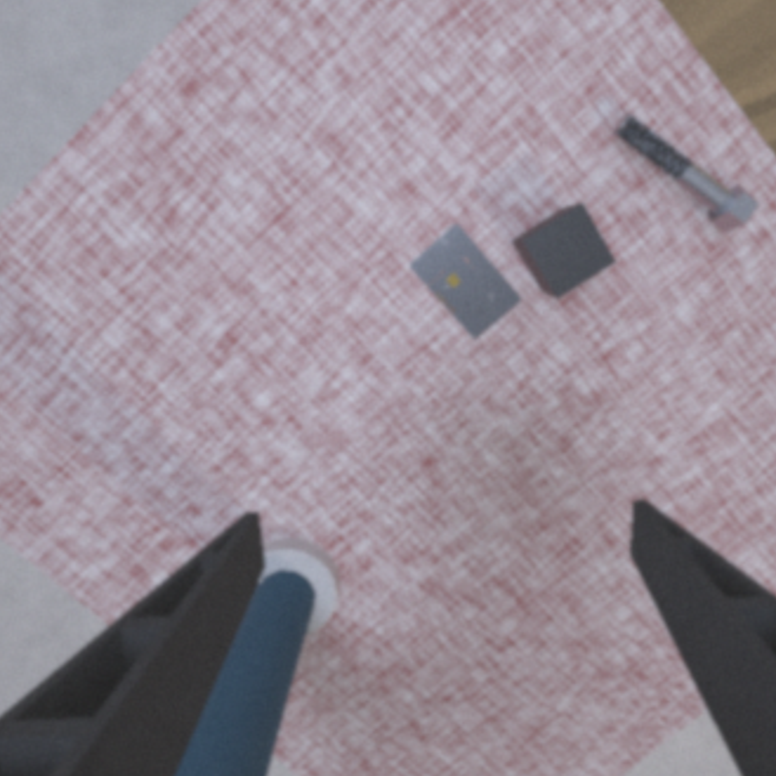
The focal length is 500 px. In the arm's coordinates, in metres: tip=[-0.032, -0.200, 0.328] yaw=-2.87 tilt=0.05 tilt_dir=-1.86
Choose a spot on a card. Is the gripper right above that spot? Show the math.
Card: pixel (465, 281)
Spot straight below the gripper: (430, 319)
Error right in the image ≈ 0.031 m
Error up in the image ≈ 0.031 m
Image right, in the arm's axes = (cos(yaw), sin(yaw)) = (cos(-2.87), sin(-2.87)) = (-0.963, -0.268)
Image up, in the arm's axes = (-sin(yaw), cos(yaw)) = (0.268, -0.963)
Move = error right × image right + error up × image up = 0.031 × (-0.963, -0.268) + 0.031 × (0.268, -0.963) = (-0.022, -0.038) m
Goal = tip + move = (-0.032, -0.200) + (-0.022, -0.038) = (-0.054, -0.238) m
Length of the move = √((-0.022)² + (-0.038)²) = 0.044 m
Lined up (within 0.02 m)? 0.044 ≥ 0.02, so no
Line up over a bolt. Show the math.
Bolt: pixel (689, 175)
Spot straight below the gripper: (430, 319)
Error right in the image ≈ 0.207 m
Error up in the image ≈ 0.110 m
Image right, in the arm's axes = (cos(yaw), sin(yaw)) = (cos(-2.87), sin(-2.87)) = (-0.963, -0.268)
Image up, in the arm's axes = (-sin(yaw), cos(yaw)) = (0.268, -0.963)
Move = error right × image right + error up × image up = 0.207 × (-0.963, -0.268) + 0.110 × (0.268, -0.963) = (-0.170, -0.161) m
Goal = tip + move = (-0.032, -0.200) + (-0.170, -0.161) = (-0.202, -0.361) m
Length of the move = √((-0.170)² + (-0.161)²) = 0.234 m
Lined up already (within 0.02 m)? 0.234 ≥ 0.02, so no
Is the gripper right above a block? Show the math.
Block: pixel (564, 251)
Spot straight below the gripper: (430, 319)
Error right in the image ≈ 0.101 m
Error up in the image ≈ 0.055 m
Image right, in the arm's axes = (cos(yaw), sin(yaw)) = (cos(-2.87), sin(-2.87)) = (-0.963, -0.268)
Image up, in the arm's axes = (-sin(yaw), cos(yaw)) = (0.268, -0.963)
Move = error right × image right + error up × image up = 0.101 × (-0.963, -0.268) + 0.055 × (0.268, -0.963) = (-0.083, -0.080) m
Goal = tip + move = (-0.032, -0.200) + (-0.083, -0.080) = (-0.115, -0.280) m
Length of the move = √((-0.083)² + (-0.080)²) = 0.115 m
Lined up (within 0.02 m)? 0.115 ≥ 0.02, so no
